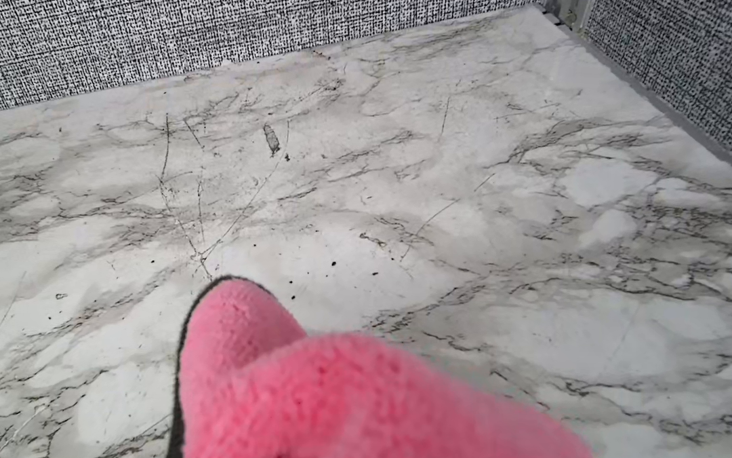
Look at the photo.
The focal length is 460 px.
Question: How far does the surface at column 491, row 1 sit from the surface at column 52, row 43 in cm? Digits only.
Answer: 46.8

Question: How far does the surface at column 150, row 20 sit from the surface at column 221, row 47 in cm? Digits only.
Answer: 7.9

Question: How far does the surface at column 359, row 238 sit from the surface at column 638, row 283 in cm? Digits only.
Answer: 15.5

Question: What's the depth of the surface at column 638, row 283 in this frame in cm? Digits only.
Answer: 29.0

